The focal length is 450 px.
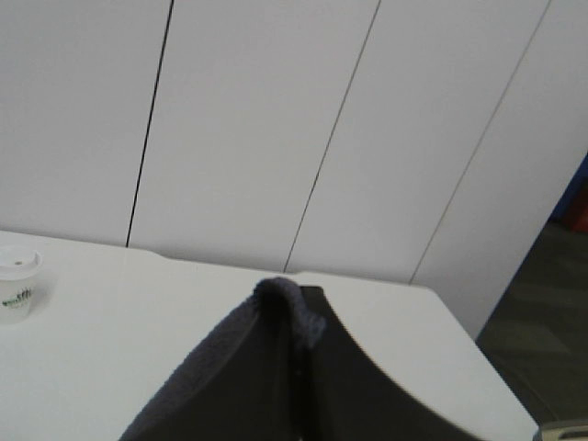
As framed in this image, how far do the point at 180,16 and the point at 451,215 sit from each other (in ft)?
2.867

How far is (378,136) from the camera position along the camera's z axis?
1108 millimetres

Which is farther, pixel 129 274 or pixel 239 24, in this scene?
pixel 129 274

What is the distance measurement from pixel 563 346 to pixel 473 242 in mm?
1782

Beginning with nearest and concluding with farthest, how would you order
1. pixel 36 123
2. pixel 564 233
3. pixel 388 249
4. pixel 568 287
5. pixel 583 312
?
pixel 36 123 < pixel 388 249 < pixel 583 312 < pixel 568 287 < pixel 564 233

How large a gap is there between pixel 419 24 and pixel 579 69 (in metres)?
0.487

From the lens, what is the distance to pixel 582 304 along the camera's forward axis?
321.3cm

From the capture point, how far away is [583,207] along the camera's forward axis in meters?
4.475

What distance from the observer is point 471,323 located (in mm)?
1511

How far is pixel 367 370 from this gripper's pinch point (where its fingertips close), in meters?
0.044

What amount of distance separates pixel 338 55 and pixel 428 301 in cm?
70.5

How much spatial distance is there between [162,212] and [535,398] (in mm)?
2024

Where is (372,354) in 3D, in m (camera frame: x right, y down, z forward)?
(0.173, 0.332, 0.982)

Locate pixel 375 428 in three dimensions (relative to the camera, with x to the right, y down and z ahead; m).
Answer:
(0.011, 0.030, 0.061)

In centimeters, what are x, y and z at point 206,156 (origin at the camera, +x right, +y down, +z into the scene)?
(-19.4, -9.9, 102.2)

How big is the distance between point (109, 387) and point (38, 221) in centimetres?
45.5

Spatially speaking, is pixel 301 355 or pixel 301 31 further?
pixel 301 31

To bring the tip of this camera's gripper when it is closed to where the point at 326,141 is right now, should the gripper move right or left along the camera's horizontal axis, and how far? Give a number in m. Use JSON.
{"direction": "right", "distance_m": 0.082}

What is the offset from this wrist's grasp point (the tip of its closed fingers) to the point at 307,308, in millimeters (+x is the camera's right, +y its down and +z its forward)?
(3, -7, -19)

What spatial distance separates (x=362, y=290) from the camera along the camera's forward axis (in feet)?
3.966

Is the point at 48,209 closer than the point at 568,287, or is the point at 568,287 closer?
the point at 48,209

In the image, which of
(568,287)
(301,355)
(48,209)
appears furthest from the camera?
(568,287)

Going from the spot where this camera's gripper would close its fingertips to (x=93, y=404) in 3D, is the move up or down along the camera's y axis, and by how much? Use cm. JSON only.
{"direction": "down", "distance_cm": 27.8}

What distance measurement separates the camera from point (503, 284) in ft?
4.828

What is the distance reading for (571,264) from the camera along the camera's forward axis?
12.696ft

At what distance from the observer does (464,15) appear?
1023 millimetres

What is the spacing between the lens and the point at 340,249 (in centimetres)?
124.2
